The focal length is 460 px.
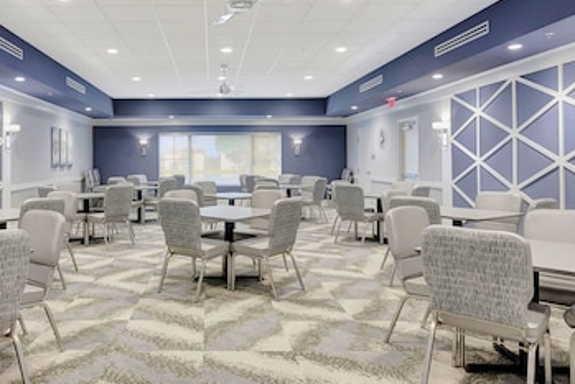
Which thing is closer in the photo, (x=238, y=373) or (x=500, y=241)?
(x=500, y=241)

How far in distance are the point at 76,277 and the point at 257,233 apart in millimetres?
2080

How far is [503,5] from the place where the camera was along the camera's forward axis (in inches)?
198

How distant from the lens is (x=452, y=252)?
256cm

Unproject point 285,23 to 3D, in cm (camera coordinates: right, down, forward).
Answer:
(-6, -202, 548)

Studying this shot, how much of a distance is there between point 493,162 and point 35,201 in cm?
615

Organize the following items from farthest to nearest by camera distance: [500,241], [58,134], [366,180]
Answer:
[366,180] → [58,134] → [500,241]

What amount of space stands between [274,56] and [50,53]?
137 inches

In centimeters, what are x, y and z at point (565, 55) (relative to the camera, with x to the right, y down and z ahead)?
(306, -157, 575)

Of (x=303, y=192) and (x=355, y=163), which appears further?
(x=355, y=163)

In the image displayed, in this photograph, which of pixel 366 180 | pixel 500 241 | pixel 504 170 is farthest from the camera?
pixel 366 180

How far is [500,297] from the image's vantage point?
2500mm

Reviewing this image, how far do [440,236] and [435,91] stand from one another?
6.55 metres

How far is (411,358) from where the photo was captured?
10.8ft

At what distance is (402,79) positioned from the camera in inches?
296

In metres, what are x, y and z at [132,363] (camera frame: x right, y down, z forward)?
(-1.01, 1.10, 2.90)

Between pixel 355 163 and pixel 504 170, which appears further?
pixel 355 163

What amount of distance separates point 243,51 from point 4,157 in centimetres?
446

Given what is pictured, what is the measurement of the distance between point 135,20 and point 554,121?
16.6ft

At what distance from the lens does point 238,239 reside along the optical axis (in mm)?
5063

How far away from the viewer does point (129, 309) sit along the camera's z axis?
392 cm

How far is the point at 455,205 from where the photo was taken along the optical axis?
27.6 feet

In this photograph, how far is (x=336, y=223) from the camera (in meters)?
8.07
